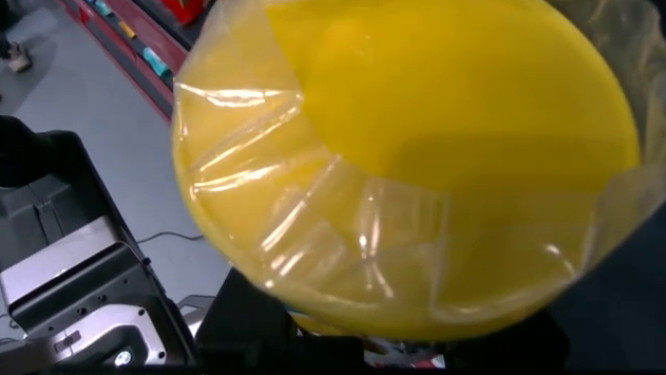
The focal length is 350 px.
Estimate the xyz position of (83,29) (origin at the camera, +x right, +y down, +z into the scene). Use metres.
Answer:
(-1.357, -0.864, 1.878)

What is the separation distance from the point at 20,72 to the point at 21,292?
201.7cm

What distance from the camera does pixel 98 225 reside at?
475 mm

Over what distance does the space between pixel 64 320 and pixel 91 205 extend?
160 mm

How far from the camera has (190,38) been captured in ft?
1.30

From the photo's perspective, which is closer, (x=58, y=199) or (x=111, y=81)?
(x=58, y=199)

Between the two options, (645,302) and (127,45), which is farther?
(127,45)

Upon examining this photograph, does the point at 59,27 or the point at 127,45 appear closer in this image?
the point at 127,45

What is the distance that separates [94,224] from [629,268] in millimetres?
578

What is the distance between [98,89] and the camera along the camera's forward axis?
5.505 ft

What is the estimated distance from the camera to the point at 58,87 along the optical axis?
5.675 ft

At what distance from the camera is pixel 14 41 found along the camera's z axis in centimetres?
192.6

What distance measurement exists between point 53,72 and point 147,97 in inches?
26.47

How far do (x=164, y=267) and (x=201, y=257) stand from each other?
143mm

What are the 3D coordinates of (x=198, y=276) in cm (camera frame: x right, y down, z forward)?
(-47.6, 31.6, 123.1)

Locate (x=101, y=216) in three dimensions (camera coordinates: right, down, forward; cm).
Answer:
(-32.8, 4.1, 49.0)

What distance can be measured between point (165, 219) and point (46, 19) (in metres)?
1.59

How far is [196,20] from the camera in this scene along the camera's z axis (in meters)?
0.41

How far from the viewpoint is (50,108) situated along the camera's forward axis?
5.493ft

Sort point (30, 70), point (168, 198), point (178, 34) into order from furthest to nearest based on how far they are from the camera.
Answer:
point (30, 70) → point (168, 198) → point (178, 34)

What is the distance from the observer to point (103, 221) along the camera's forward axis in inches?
18.89

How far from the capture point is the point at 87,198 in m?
0.50

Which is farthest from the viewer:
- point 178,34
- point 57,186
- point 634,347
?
point 57,186
